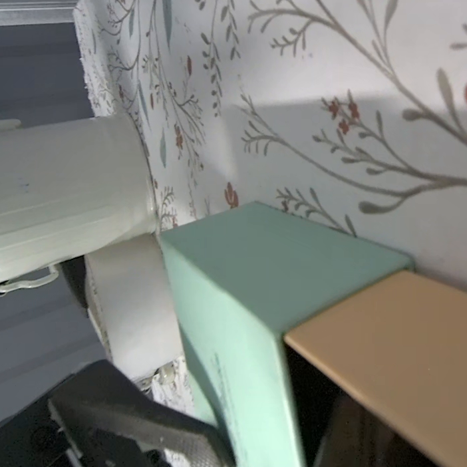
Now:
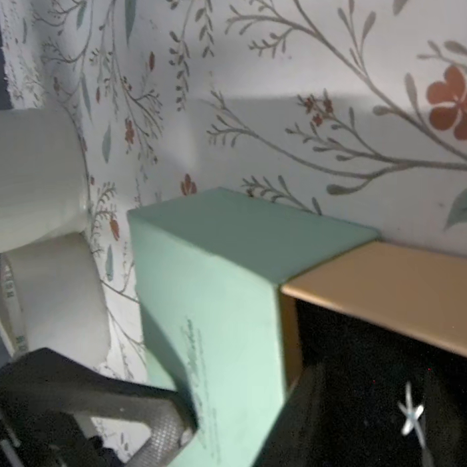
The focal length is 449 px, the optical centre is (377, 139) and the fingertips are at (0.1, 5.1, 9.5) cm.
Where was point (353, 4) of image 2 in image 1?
out of view
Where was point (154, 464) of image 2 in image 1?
out of view
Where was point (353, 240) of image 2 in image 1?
[380, 270]
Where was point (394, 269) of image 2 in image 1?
[416, 315]
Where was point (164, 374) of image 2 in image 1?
[205, 403]
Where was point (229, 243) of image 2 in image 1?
[242, 278]
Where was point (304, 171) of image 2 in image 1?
[334, 185]
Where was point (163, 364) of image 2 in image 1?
[204, 392]
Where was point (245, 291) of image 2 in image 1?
[253, 336]
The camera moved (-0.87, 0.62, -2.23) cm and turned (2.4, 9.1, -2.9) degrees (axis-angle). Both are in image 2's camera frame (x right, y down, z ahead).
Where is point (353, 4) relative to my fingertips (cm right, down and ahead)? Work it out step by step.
Match in image 1: out of view, so can't triangulate
Estimated depth ≈ 11.9 cm
Right of the camera ≈ -0.6 cm
Down from the camera ≈ -3.3 cm
From the fingertips = (right, down, depth) - fingertips = (-0.6, -3.3, 11.9) - (0.1, 5.1, 9.5) = (-0.7, -8.4, 2.4) cm
Would closing now pinch that exact spot? no
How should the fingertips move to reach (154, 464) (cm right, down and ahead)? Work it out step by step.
Match in image 1: out of view, so can't triangulate
Estimated depth ≈ 14.2 cm
Right of the camera ≈ -7.1 cm
Down from the camera ≈ 9.6 cm
From the fingertips = (right, down, depth) - fingertips = (-7.1, 9.6, 14.2) - (0.1, 5.1, 9.5) = (-7.2, 4.5, 4.7) cm
Would closing now pinch that exact spot? no
